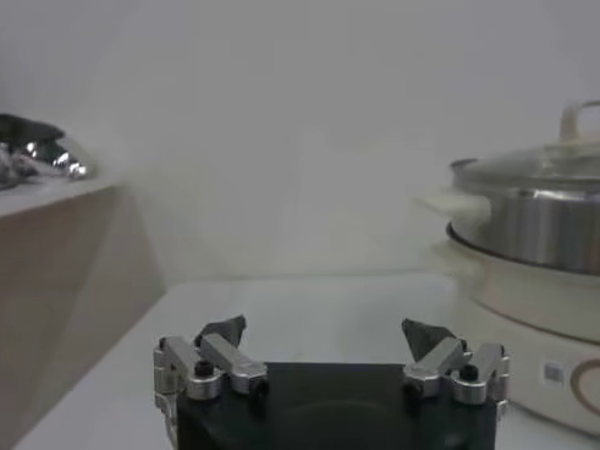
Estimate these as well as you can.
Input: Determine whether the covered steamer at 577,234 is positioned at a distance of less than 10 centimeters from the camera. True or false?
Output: False.
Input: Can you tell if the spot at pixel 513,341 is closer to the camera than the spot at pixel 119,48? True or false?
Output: True.
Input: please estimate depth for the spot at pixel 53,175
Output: About 67.5 centimeters.
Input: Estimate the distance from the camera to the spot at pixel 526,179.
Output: About 32.1 centimeters.
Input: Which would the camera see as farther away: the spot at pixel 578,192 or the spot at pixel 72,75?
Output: The spot at pixel 72,75.
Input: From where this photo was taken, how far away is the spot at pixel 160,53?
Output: About 69.4 centimeters.
